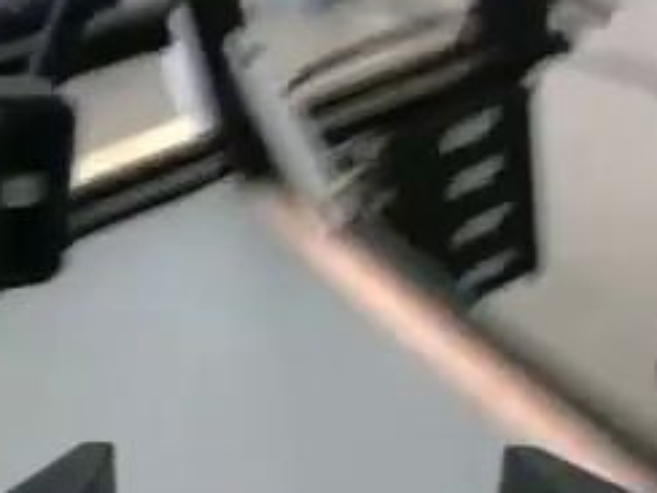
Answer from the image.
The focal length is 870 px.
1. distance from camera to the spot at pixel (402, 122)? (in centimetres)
66.7 centimetres
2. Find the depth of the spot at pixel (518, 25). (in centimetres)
68.2 centimetres
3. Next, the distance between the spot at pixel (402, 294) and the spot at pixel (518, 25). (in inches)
11.6 inches
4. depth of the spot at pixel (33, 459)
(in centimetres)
40.5 centimetres
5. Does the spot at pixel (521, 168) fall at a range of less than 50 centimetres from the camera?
No
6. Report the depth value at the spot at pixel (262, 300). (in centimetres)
49.8 centimetres
